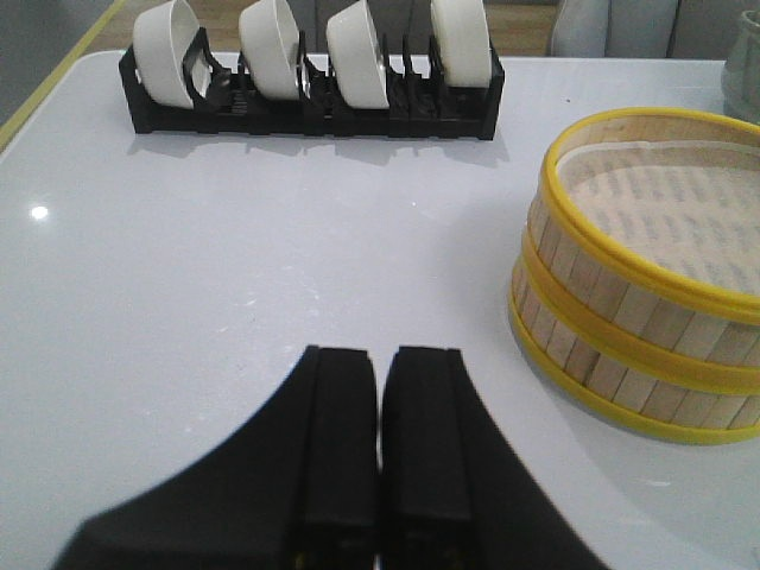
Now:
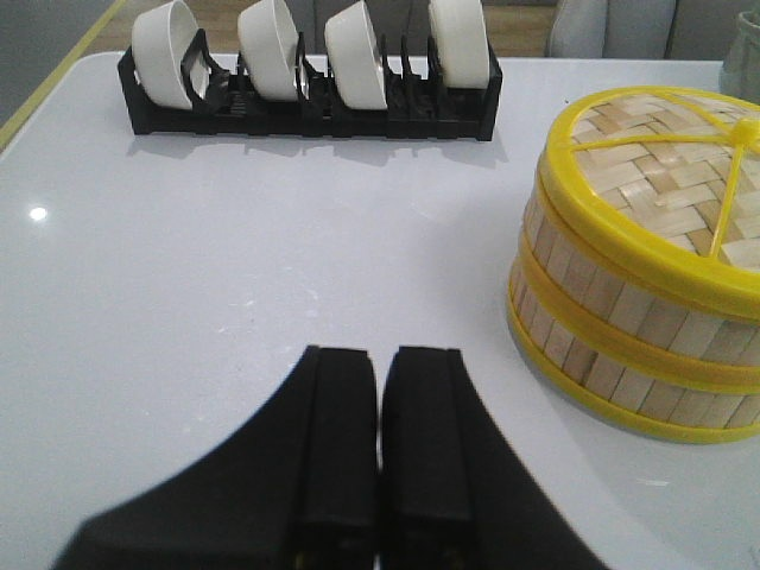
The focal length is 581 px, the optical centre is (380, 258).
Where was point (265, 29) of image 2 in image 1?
[266, 27]
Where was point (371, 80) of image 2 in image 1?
[372, 79]
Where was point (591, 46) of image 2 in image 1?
[593, 45]
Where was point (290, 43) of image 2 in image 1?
[291, 42]
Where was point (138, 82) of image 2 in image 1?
[139, 81]
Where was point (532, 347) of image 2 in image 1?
[534, 347]
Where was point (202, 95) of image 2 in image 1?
[203, 94]
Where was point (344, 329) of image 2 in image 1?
[346, 329]
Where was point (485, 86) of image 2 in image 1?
[486, 85]
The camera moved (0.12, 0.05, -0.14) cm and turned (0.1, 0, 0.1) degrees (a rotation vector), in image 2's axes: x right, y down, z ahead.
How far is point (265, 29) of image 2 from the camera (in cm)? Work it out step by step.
Match in image 1: (266, 27)
Lens distortion: small
With the camera's turn undone = (266, 27) rotated by (-0.1, 0, -0.1) degrees = (266, 28)
Disparity in x = 266 − 265 = 1 px, too small to triangulate
Depth by eye ≈ 61.7 cm
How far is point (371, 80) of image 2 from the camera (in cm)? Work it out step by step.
Match in image 1: (372, 79)
Lens distortion: small
With the camera's turn undone = (372, 79) rotated by (-0.1, 0, -0.1) degrees = (372, 80)
Disparity in x = 372 − 371 = 1 px, too small to triangulate
Depth by eye ≈ 62.9 cm
